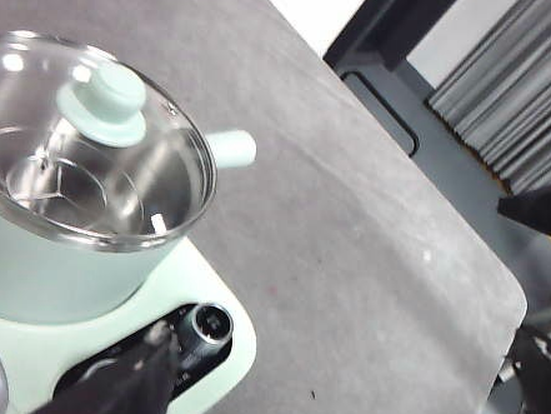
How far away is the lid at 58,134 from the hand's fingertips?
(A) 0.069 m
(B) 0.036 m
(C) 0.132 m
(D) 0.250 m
(D) 0.250 m
